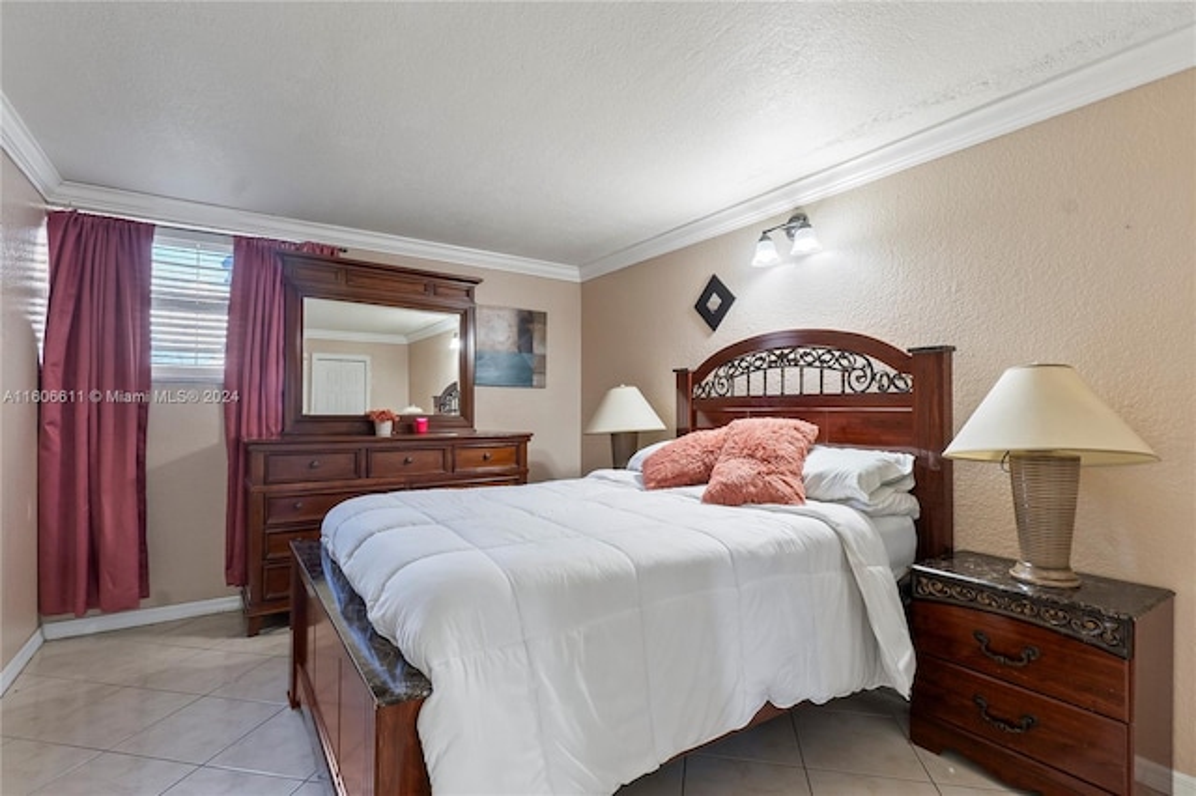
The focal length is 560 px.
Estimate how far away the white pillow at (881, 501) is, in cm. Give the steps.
Opposite edges: (842, 502), (919, 506)
Actual span: about 31.2 cm
Span in pixels = sqrt((919 - 842)^2 + (506 - 502)^2) = 77 px
Depth = focal length * actual span / span in pixels = 560 * 31.2 / 77 = 226.9 cm
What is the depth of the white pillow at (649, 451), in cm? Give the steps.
Opposite edges: (633, 472), (666, 440)
Actual span: about 27.2 cm
Span in pixels = sqrt((666 - 633)^2 + (472 - 440)^2) = 46 px
Depth = focal length * actual span / span in pixels = 560 * 27.2 / 46 = 331.1 cm
